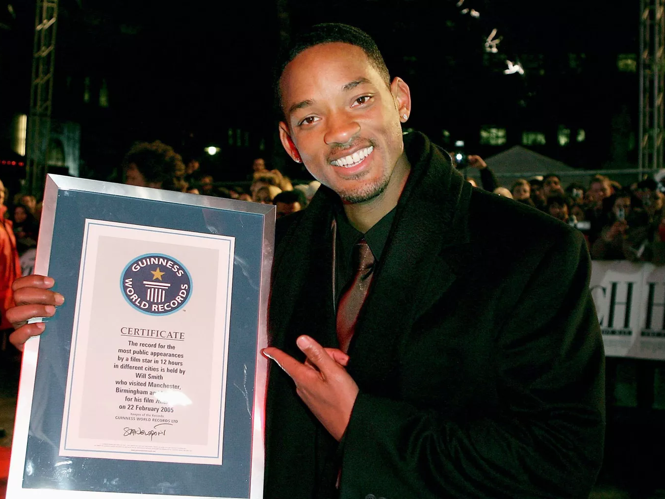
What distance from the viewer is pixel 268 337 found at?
2.10 meters

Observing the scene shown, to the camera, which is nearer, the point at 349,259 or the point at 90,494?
the point at 90,494

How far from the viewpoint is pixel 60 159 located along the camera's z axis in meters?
41.4

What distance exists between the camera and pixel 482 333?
5.72 feet

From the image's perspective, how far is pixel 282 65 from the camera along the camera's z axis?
2.21 metres

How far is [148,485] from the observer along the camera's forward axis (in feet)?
5.54

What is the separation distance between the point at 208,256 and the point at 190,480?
1.93ft

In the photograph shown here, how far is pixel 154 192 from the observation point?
6.13 feet

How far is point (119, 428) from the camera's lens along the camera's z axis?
171 centimetres

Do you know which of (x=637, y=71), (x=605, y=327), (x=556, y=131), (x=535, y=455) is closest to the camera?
(x=535, y=455)

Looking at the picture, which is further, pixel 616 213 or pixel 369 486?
pixel 616 213

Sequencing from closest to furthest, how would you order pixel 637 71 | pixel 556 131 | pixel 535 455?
1. pixel 535 455
2. pixel 637 71
3. pixel 556 131

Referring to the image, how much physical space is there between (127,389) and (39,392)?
0.21 meters

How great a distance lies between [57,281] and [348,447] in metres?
0.86

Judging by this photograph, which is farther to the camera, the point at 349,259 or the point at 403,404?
the point at 349,259

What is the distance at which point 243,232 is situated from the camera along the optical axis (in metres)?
1.93

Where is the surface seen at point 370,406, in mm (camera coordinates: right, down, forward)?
(96, 390, 1682)

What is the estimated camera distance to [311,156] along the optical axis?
215cm

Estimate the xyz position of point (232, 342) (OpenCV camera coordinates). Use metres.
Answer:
(-0.27, 0.25, 1.84)

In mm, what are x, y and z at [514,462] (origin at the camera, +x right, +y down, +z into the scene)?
(434, 508, 1612)

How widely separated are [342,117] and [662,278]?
5509 mm

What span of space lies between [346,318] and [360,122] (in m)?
0.60

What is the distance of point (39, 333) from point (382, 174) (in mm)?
1086
